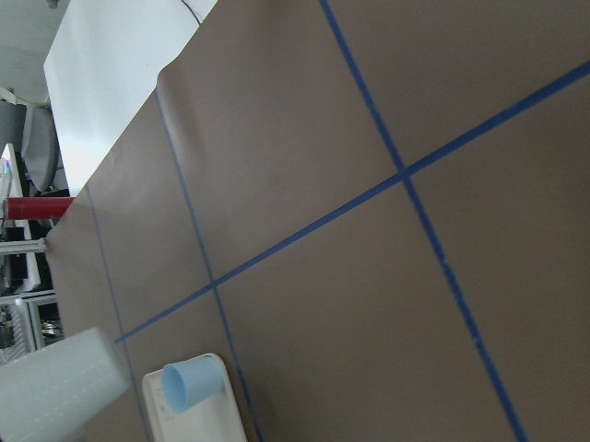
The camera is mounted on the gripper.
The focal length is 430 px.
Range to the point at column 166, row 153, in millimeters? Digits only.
806
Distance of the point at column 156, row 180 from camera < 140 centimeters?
yes
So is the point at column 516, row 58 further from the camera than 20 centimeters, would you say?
yes
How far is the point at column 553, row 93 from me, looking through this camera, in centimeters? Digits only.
36.4
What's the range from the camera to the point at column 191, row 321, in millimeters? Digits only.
778
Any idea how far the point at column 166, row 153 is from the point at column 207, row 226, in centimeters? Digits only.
18.6
